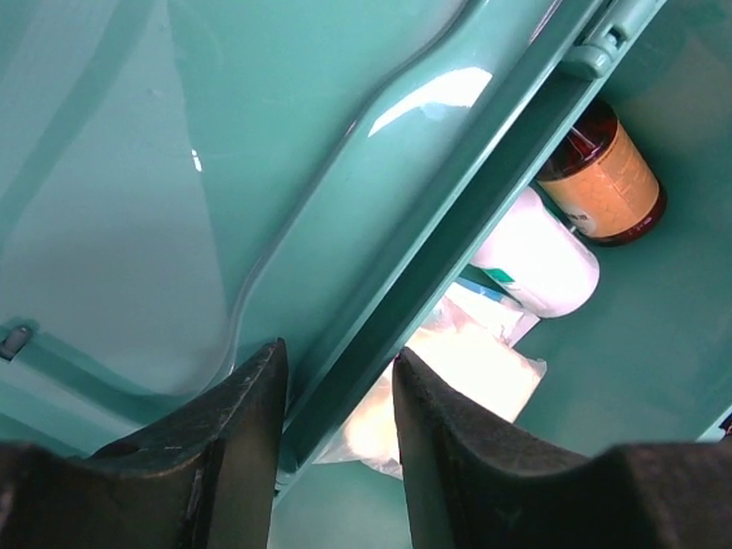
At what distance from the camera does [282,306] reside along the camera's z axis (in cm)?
13.9

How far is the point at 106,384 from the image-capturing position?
0.458ft

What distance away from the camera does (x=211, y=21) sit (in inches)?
4.59

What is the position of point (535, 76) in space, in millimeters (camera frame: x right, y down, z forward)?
(41, -48, 126)

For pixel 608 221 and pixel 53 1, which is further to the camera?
pixel 608 221

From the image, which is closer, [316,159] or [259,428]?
[259,428]

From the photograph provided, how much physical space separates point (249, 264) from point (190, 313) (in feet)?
0.072

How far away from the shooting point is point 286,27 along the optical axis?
11.9 centimetres

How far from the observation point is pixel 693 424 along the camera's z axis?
0.221m

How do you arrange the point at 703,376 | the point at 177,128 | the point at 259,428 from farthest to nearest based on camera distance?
the point at 703,376
the point at 177,128
the point at 259,428

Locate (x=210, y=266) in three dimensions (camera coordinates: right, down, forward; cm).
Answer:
(-4.2, -0.2, 13.4)

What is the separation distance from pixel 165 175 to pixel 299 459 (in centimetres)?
8.3

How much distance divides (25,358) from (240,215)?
0.067m

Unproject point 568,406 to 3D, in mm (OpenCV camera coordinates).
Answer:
(97, 64, 245)

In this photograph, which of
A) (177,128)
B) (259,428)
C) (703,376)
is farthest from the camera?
(703,376)

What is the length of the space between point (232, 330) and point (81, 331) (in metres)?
0.040

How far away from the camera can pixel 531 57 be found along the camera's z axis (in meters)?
0.128

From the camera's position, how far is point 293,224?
0.132 m

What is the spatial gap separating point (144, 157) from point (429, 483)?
100 mm

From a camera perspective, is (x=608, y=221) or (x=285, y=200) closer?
(x=285, y=200)

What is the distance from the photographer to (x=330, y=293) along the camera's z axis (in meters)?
0.139

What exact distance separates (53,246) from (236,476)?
82mm

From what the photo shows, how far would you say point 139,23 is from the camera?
0.376 feet
